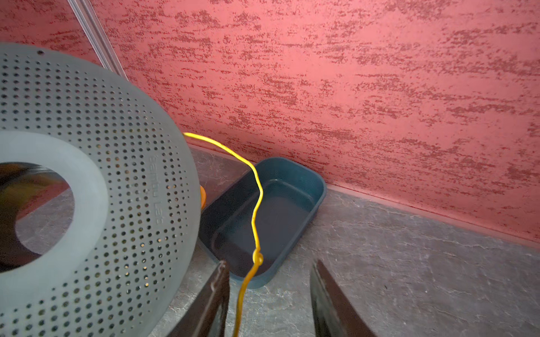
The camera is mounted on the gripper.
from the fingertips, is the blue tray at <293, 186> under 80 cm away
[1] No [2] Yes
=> [2] Yes
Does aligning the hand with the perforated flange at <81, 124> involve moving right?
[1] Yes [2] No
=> [2] No
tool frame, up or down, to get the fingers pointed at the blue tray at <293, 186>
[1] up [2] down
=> [2] down
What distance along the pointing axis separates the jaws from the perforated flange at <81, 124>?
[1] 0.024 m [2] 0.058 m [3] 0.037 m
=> [2] 0.058 m
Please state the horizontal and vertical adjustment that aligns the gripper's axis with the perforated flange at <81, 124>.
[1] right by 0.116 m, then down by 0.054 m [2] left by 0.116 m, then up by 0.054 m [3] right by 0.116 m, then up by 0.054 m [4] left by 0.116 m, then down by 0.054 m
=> [2] left by 0.116 m, then up by 0.054 m
